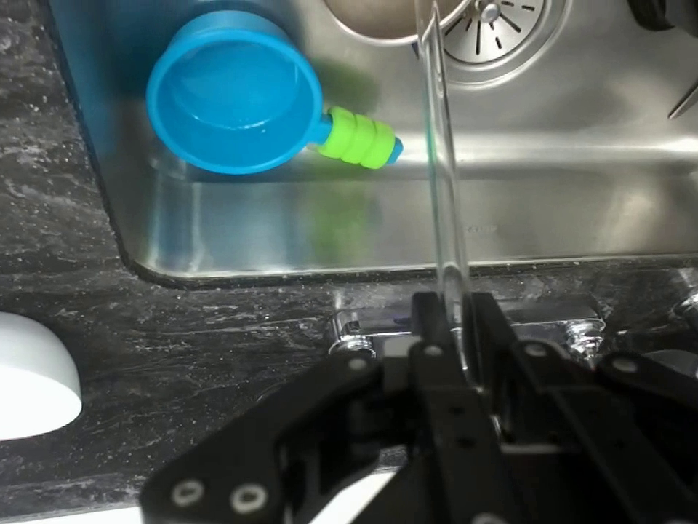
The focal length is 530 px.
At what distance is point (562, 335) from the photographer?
46.4 centimetres

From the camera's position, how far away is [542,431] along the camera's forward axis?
0.107 m

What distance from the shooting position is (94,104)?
0.931 feet

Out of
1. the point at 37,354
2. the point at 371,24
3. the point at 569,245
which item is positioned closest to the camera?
the point at 371,24

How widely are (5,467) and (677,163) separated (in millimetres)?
642

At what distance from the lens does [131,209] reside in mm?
347

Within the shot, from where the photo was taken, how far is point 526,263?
43.4 cm

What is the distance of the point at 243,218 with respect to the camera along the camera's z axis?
424 mm

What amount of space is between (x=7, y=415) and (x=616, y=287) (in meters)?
0.479

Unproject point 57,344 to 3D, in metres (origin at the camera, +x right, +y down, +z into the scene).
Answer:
(-0.198, 0.056, 0.369)

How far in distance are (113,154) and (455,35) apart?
260 millimetres

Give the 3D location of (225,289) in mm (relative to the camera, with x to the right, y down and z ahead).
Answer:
(-87, 19, 379)

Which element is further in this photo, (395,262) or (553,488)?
(395,262)

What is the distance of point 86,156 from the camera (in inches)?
10.44

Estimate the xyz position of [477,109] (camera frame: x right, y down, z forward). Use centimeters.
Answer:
(11.1, -13.2, 46.0)

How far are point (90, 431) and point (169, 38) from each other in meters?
0.307

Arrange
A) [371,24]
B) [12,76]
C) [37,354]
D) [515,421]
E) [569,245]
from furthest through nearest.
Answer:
[569,245] > [37,354] > [371,24] > [12,76] > [515,421]

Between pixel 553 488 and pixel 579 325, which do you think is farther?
pixel 579 325

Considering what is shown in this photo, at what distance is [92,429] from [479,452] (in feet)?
1.407

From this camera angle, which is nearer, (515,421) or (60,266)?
(515,421)

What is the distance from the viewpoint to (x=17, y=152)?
0.844ft

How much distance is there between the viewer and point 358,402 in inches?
4.42

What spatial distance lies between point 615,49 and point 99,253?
0.411 metres
